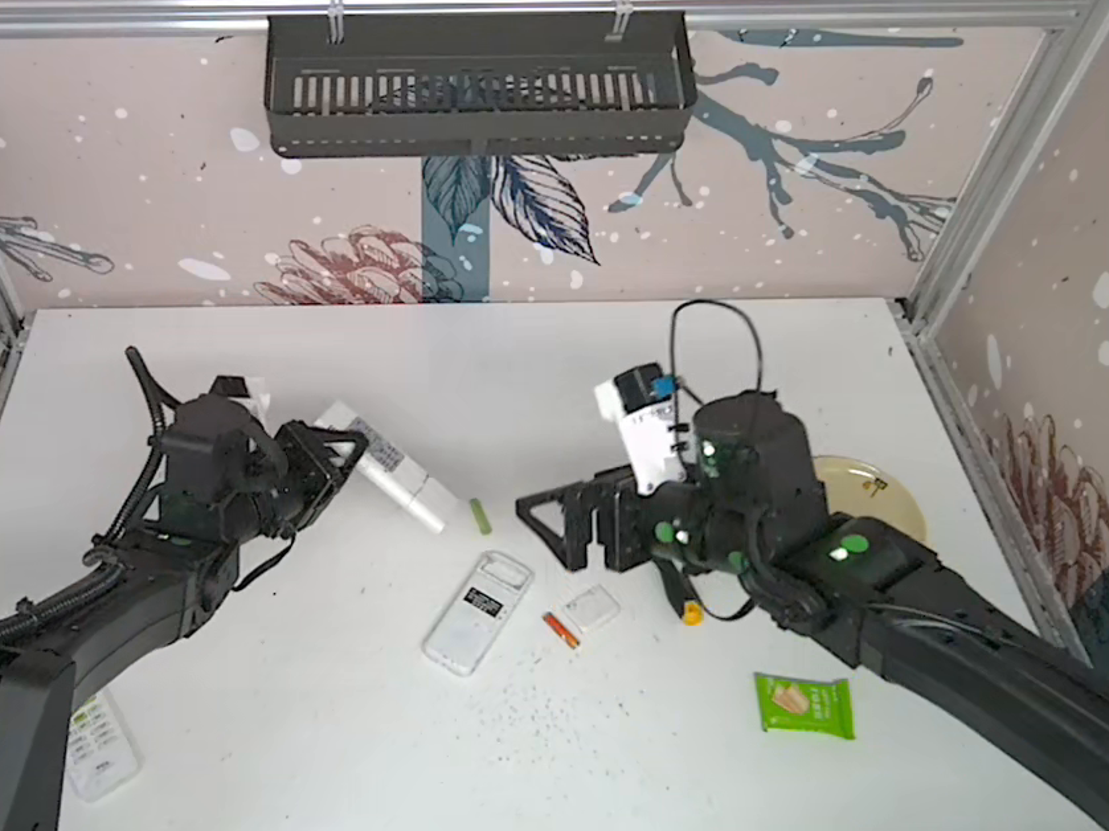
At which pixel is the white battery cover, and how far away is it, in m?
(593, 606), 0.981 m
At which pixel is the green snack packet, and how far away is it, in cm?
(785, 704), 88.9 cm
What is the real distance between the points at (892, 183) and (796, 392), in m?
0.266
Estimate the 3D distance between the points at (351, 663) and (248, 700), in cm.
10.2
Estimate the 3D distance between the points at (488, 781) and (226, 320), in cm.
66.4
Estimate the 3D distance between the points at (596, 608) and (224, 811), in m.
0.406
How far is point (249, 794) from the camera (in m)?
0.849
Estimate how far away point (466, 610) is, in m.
0.951
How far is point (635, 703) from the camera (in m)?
0.903
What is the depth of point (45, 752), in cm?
47.2
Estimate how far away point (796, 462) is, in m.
0.606
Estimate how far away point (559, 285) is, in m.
1.237
